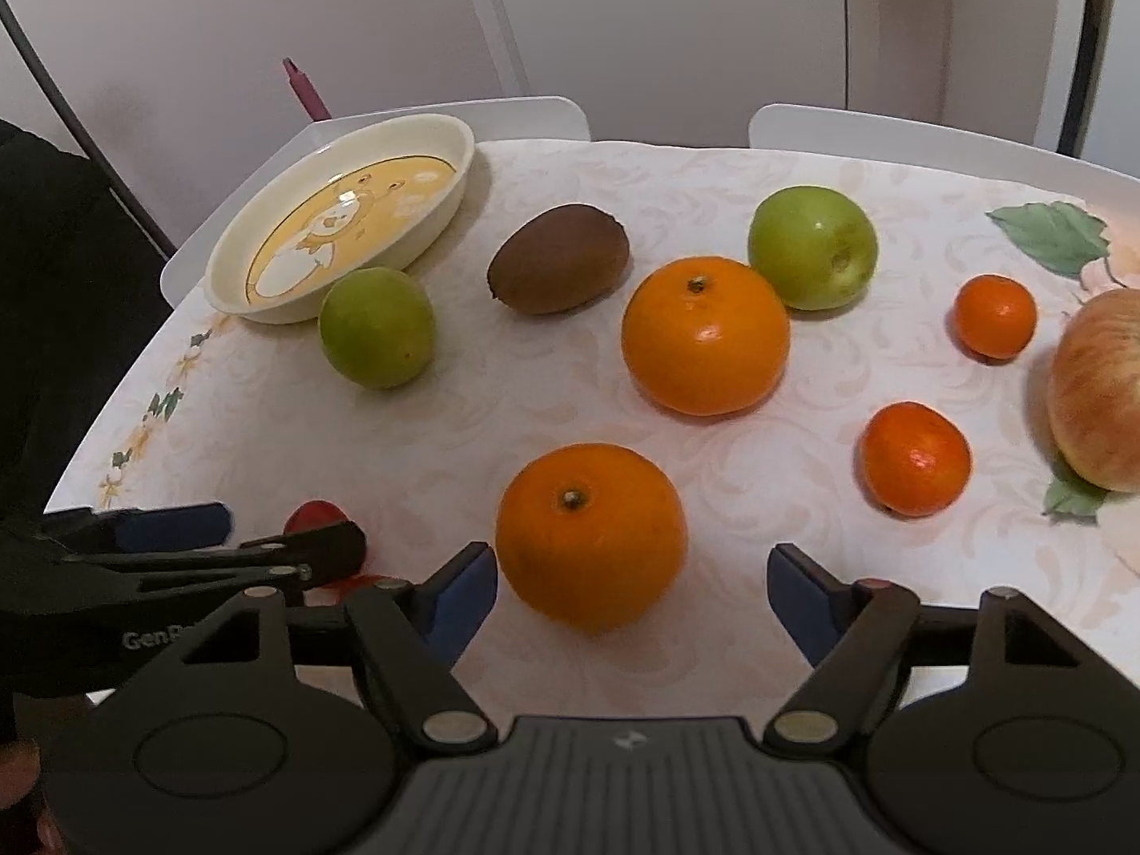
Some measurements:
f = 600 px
If you widened the canvas to add room next to the kiwi on the side away from the green apple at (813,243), which edge would you extend, left or right?
Left.
From the camera's viewpoint, would 'go left of the kiwi' be a good hint for finding the green apple?
No.
